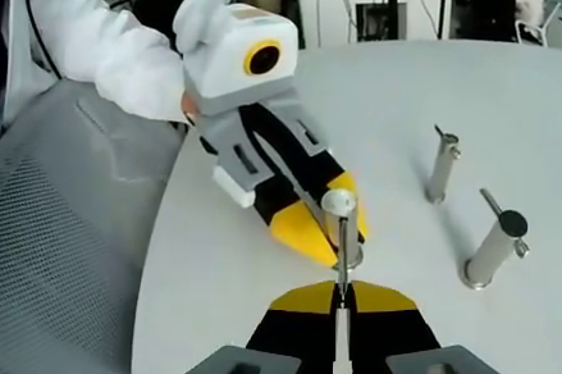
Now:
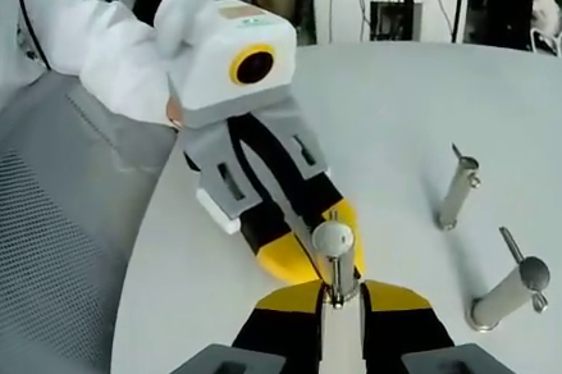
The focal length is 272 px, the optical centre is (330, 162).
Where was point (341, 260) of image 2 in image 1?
[347, 221]
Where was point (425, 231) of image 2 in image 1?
[418, 205]
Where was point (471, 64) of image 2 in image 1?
[457, 57]
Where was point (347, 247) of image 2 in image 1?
[351, 209]
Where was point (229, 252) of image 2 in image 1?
[243, 231]
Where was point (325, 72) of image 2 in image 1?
[317, 73]
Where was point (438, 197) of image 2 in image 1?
[427, 175]
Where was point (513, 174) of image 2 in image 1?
[497, 153]
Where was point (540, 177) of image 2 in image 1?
[523, 154]
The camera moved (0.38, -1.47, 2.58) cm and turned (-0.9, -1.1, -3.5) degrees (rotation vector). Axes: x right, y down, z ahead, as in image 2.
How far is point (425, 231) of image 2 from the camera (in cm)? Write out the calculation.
Same point in image 1: (418, 205)
Lens distortion: too large to triangulate
Depth ≈ 18.9 cm
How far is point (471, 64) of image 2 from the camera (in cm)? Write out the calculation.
Same point in image 1: (457, 57)
Lens distortion: too large to triangulate
Depth ≈ 42.9 cm
